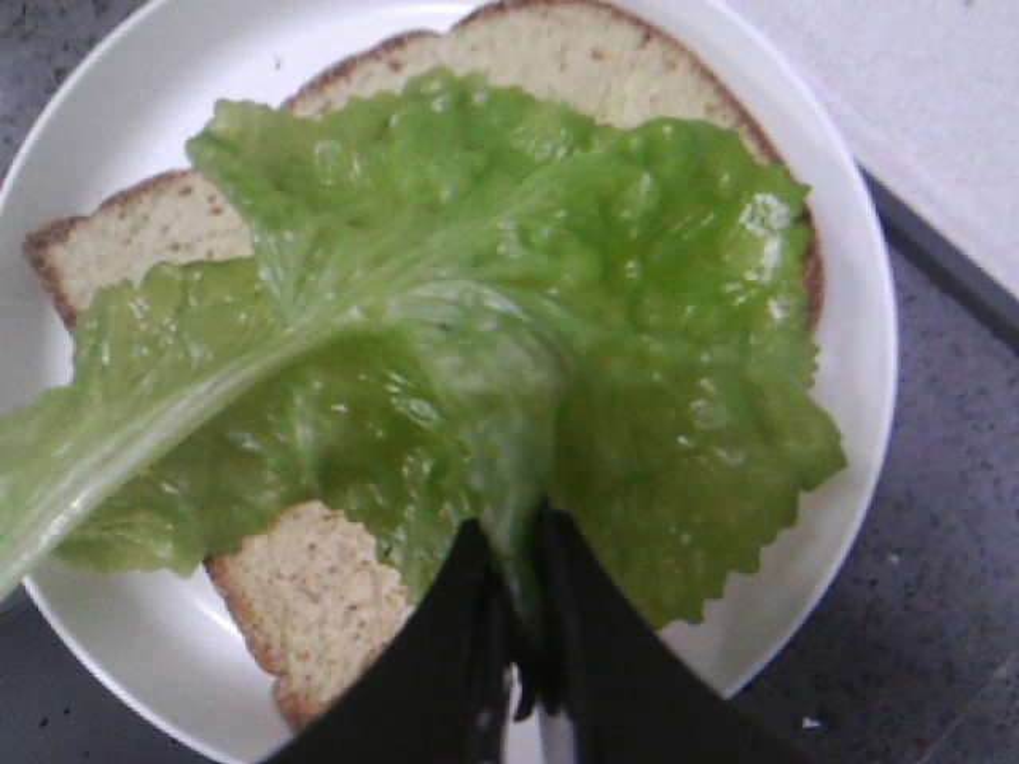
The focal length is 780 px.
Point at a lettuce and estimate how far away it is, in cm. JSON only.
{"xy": [503, 301], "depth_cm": 11.9}
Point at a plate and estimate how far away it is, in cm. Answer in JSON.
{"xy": [156, 635], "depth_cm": 15.7}
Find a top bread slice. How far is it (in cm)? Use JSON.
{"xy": [316, 608], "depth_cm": 14.6}
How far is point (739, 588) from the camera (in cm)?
15.4
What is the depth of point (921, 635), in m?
0.165
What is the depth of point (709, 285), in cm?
13.5
